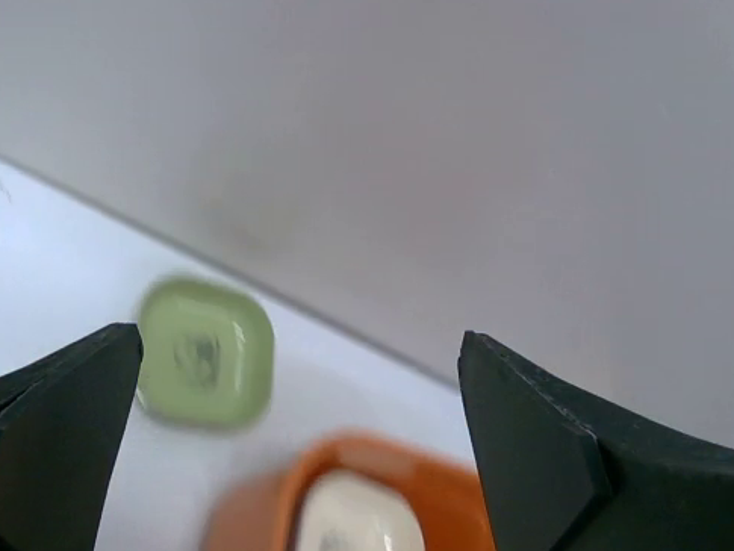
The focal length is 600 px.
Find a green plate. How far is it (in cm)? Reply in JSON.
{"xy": [209, 341], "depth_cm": 58.9}
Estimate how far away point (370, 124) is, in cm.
43.6
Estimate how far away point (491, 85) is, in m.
0.386
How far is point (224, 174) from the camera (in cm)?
51.5
